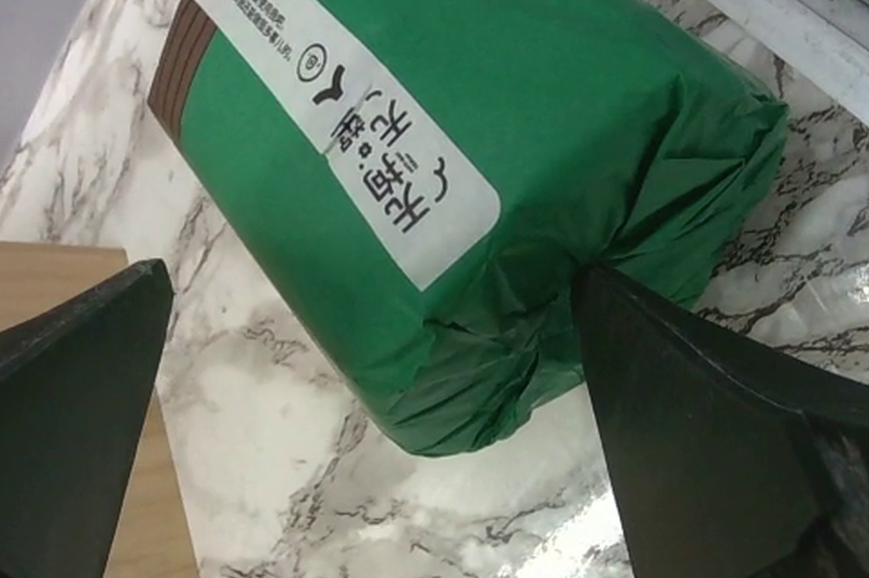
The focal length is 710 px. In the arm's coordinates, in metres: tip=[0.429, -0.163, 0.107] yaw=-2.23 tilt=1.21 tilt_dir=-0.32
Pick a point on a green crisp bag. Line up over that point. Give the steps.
Green crisp bag: pixel (423, 111)
Spot straight below the gripper: (366, 280)
Gap right in the image ≈ 0.030 m
Gap up in the image ≈ 0.026 m
Image right, in the arm's axes = (cos(yaw), sin(yaw)) = (cos(-2.23), sin(-2.23)) = (-0.612, -0.790)
Image up, in the arm's axes = (-sin(yaw), cos(yaw)) = (0.790, -0.612)
Move = gap right × image right + gap up × image up = 0.030 × (-0.612, -0.790) + 0.026 × (0.790, -0.612) = (0.002, -0.040) m
Goal = tip + move = (0.429, -0.163) + (0.002, -0.040) = (0.431, -0.203) m
Distance to move = √(0.002² + (-0.040)²) = 0.040 m
Lined up already (within 0.02 m)? 0.040 ≥ 0.02, so no
